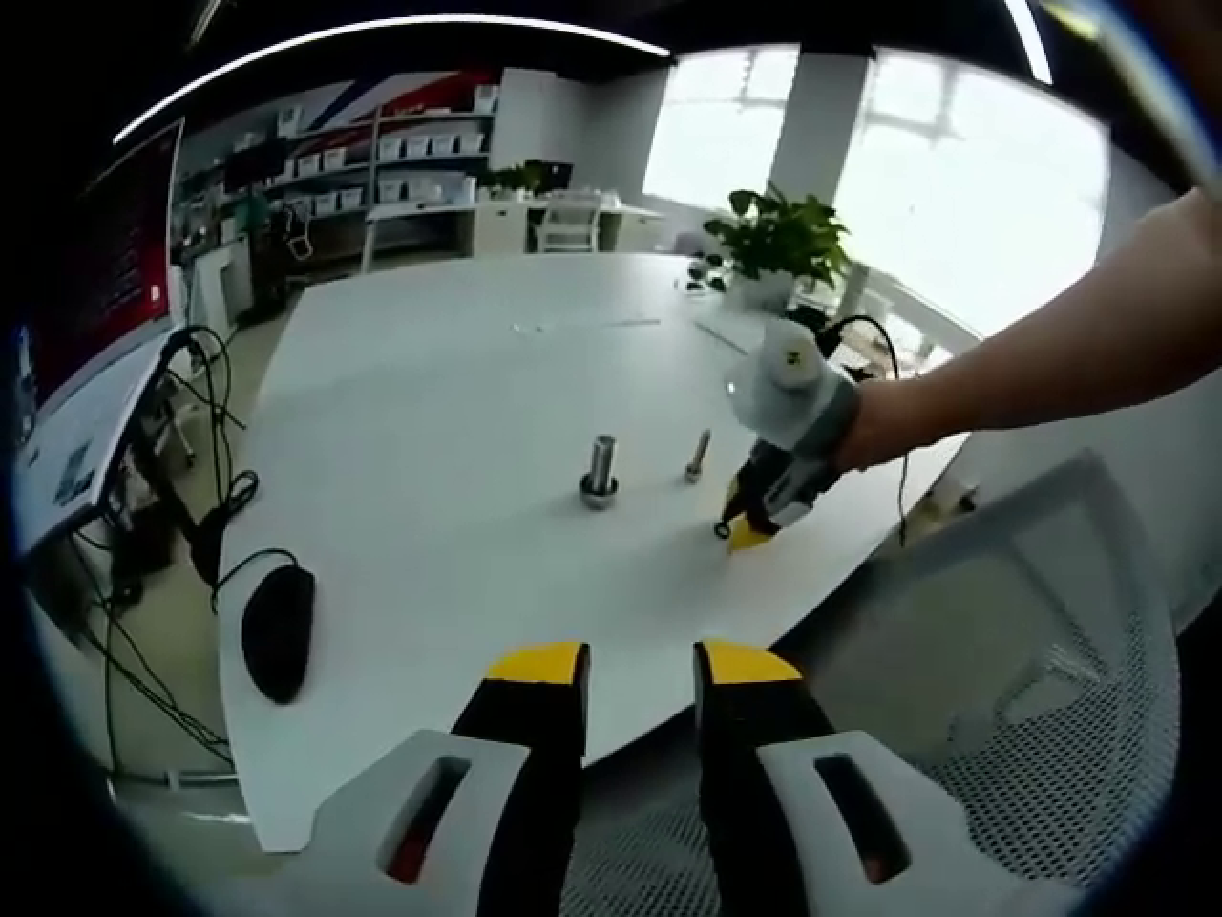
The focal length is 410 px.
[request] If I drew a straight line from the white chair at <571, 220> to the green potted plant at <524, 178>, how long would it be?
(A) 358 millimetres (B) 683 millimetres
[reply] (B)
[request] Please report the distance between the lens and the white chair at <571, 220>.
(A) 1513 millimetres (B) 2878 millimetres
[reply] (B)
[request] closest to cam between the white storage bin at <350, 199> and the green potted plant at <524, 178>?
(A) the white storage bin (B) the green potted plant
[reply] (B)
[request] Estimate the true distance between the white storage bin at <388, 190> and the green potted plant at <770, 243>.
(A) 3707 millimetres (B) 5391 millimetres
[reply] (B)
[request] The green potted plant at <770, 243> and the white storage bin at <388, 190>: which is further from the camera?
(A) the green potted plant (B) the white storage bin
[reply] (B)
